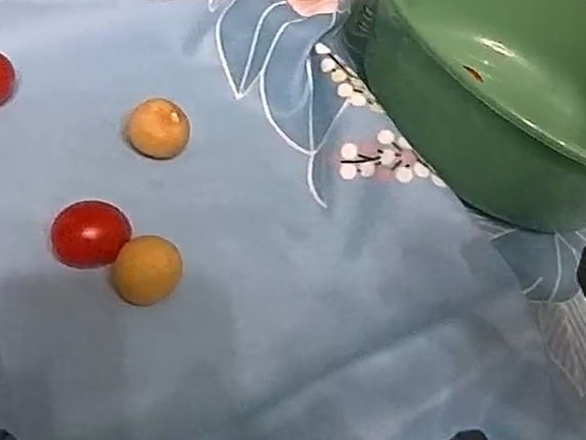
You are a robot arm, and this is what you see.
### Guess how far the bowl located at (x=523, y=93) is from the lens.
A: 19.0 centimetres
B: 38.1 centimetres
B

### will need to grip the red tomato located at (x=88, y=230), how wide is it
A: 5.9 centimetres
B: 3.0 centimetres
B

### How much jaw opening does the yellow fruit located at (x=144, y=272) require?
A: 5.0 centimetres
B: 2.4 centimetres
B

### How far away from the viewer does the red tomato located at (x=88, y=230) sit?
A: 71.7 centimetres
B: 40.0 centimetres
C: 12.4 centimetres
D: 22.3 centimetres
D

